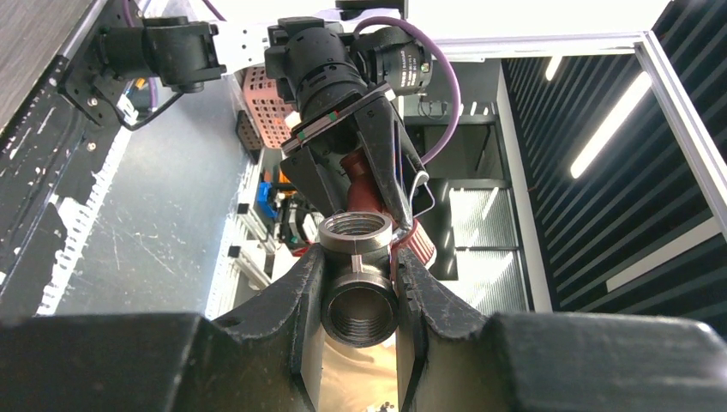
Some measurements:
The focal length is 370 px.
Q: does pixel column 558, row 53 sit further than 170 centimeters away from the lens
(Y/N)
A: N
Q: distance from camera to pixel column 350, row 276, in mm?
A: 104 millimeters or so.
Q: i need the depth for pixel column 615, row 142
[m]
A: 2.759 meters.
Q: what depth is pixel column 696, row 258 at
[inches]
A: Depth: 79.9 inches.
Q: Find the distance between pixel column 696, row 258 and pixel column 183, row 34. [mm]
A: Estimated: 2651 millimeters.
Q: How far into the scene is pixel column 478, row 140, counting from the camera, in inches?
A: The depth is 189.5 inches.
